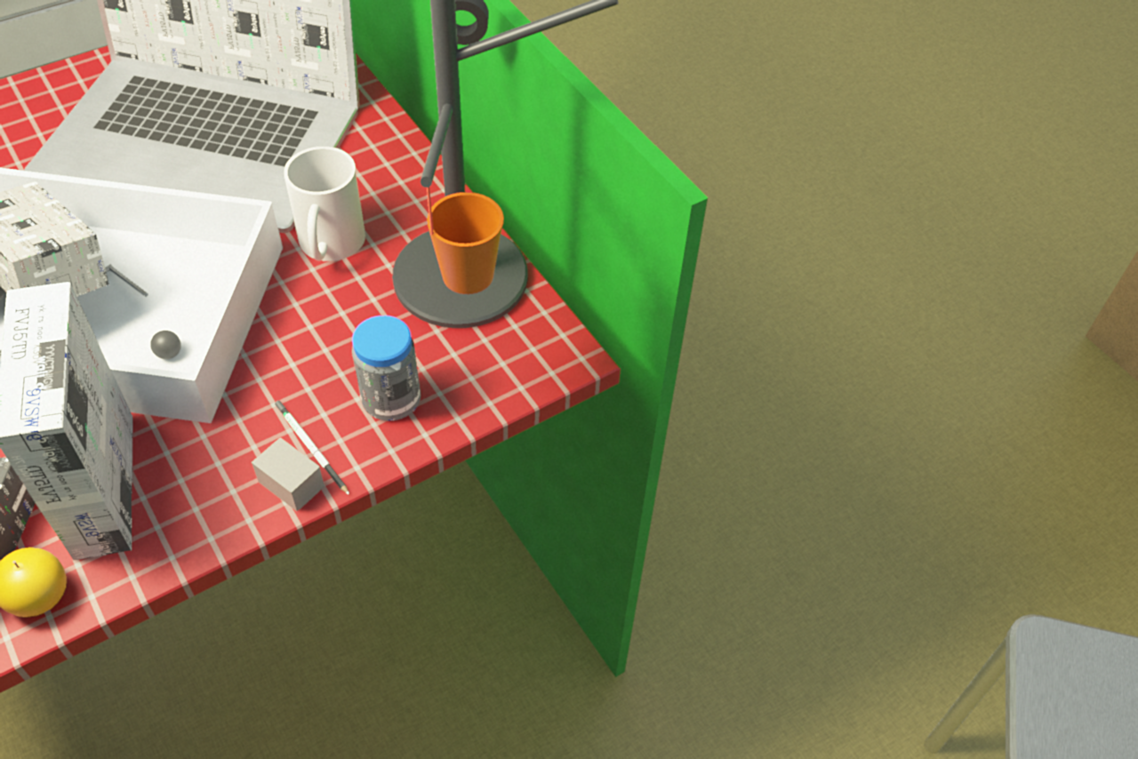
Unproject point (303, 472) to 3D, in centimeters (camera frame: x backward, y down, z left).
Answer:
(-112.6, 9.2, 26.3)

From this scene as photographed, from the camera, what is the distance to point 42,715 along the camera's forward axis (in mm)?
1930

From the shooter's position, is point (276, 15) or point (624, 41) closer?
point (276, 15)

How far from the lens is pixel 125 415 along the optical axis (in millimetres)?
1174

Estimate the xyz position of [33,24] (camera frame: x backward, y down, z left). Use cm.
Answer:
(-286.9, -89.5, 135.0)

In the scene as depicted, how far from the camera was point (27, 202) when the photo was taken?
123.3 centimetres

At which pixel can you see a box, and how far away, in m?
[66,421], 0.955 m

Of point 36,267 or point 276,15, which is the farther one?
point 276,15

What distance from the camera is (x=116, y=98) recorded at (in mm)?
1497

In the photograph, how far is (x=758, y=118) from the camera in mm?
2941

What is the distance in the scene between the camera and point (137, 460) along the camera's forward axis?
1.171m

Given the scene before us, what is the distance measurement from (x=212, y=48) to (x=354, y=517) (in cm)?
98.5

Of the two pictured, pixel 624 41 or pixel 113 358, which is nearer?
pixel 113 358

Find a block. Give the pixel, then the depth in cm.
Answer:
[288,474], 112.4 cm

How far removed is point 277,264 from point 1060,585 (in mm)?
1589

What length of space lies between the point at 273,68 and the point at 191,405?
0.534m

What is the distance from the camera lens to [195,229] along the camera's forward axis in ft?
4.412

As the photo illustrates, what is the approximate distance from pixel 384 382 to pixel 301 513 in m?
0.154

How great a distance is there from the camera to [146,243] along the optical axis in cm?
135.4
